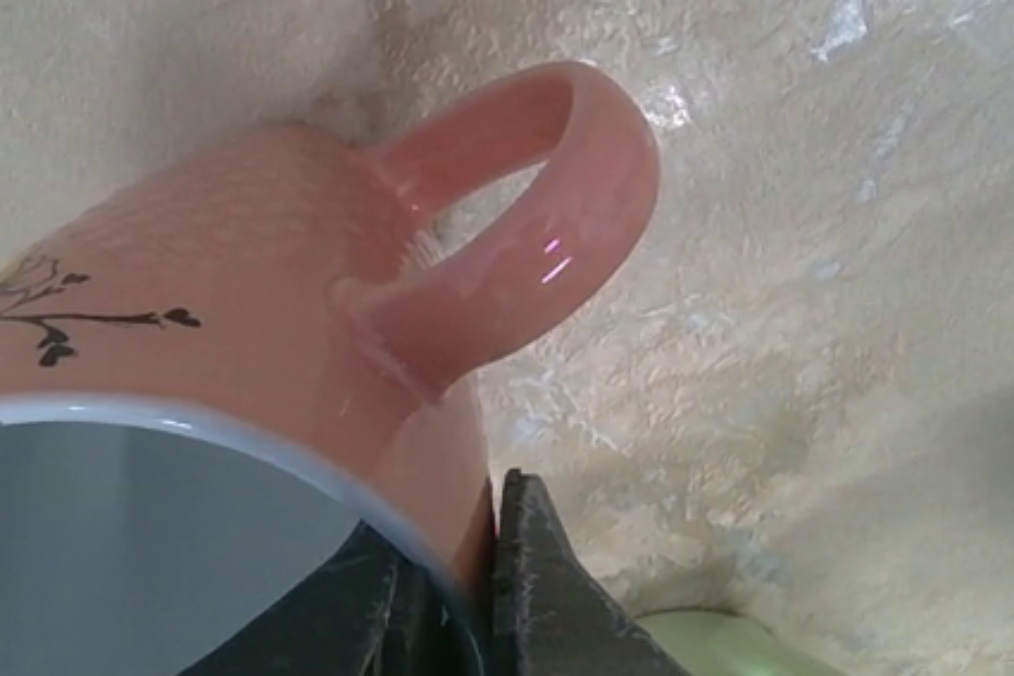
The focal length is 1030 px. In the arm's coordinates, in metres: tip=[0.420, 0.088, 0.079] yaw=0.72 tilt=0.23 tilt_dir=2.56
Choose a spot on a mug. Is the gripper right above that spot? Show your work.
Mug: at (186, 401)
Spot straight below the gripper: (506, 249)
Offset right in the picture ≈ -0.023 m
Offset up in the picture ≈ 0.043 m (measured parallel to the ground, though from here the point appears below the landing spot)
Picture right, in the arm's axes = (cos(yaw), sin(yaw)) = (cos(0.72), sin(0.72)) = (0.752, 0.659)
Picture up, in the arm's axes = (-sin(yaw), cos(yaw)) = (-0.659, 0.752)
Move = offset right × picture right + offset up × picture up = -0.023 × (0.752, 0.659) + 0.043 × (-0.659, 0.752) = (-0.046, 0.017) m
New position = tip + move = (0.420, 0.088) + (-0.046, 0.017) = (0.374, 0.105) m
Distance to move = √((-0.046)² + 0.017²) = 0.049 m
Lined up (within 0.02 m)? 0.049 ≥ 0.02, so no
